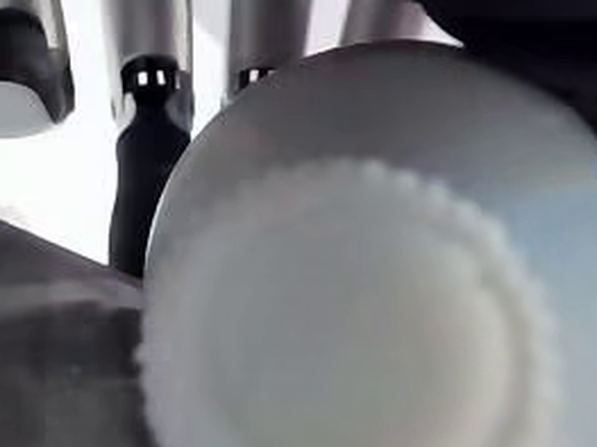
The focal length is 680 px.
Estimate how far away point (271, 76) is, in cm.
8.2
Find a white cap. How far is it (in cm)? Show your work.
Position in the image: (350, 375)
Edges: (143, 381), (551, 336)
Size in the image = sqrt((551 - 143)^2 + (381 - 336)^2) = 410 px
Physical size ≈ 4.3 cm
Distance = focal length * physical size / size in the image = 680 * 4.3 / 410 = 7.1 cm
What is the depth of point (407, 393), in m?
0.068
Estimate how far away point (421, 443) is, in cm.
6.9
